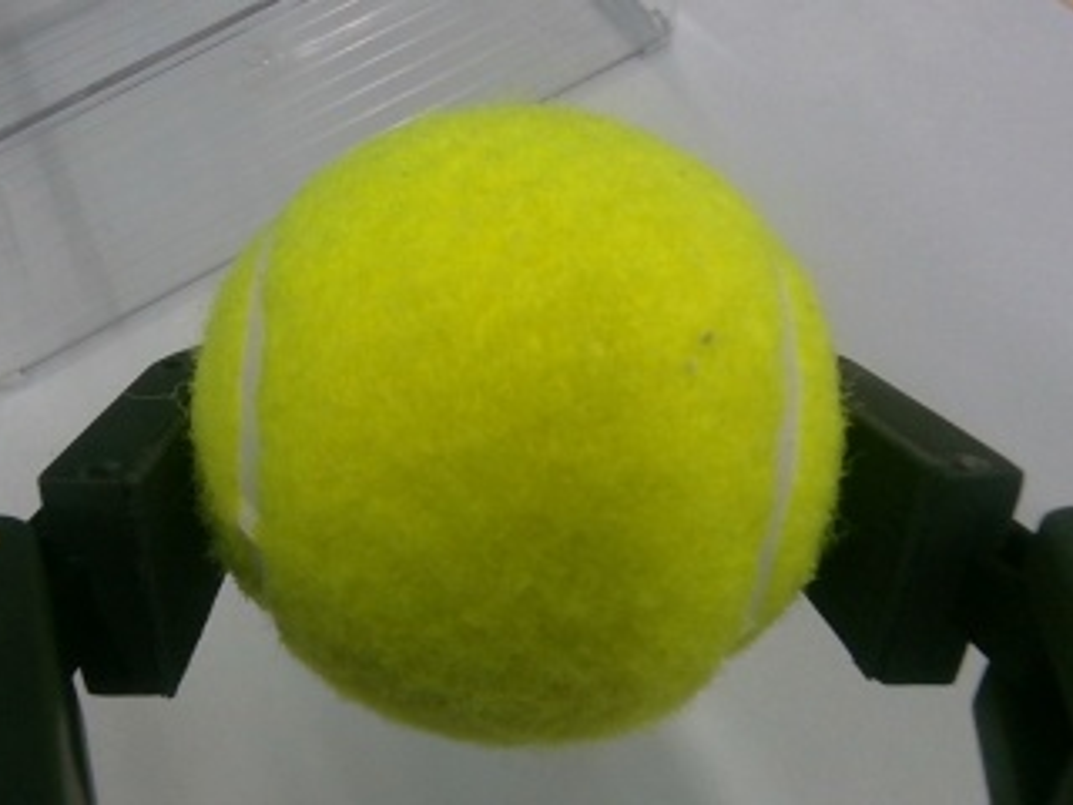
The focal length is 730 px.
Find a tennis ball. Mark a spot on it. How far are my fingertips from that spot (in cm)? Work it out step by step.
Where the fingertips would meet: at (499, 444), depth ≈ 11.2 cm
Tennis ball: at (518, 417), depth ≈ 6.1 cm
Forward = object depth − fingertip depth = 6.1 − 11.2 = -5.1 cm
Right of the fingertips ≈ -0.2 cm
Down from the fingertips ≈ -0.5 cm
Distance = √(forward² + right² + down²) = √((-5.1)² + (-0.2)² + (-0.5)²) = 5.1 cm
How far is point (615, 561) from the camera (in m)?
0.06
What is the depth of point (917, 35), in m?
0.23
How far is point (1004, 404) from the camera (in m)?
0.19
